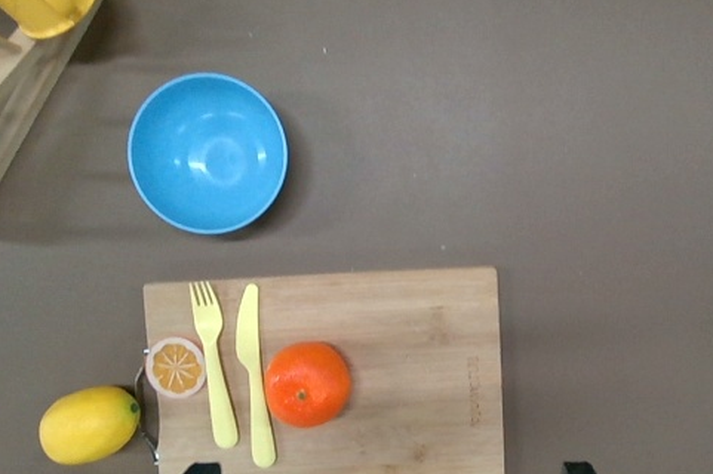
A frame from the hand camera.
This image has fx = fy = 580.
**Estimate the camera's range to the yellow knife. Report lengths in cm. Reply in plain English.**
Roughly 53.5 centimeters from the viewpoint.

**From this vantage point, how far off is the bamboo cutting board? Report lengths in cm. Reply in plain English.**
About 54.9 centimeters from the camera.

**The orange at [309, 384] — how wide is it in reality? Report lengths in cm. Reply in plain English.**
7.3 centimeters, roughly.

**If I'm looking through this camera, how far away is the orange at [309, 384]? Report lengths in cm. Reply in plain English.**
Roughly 48.3 centimeters from the viewpoint.

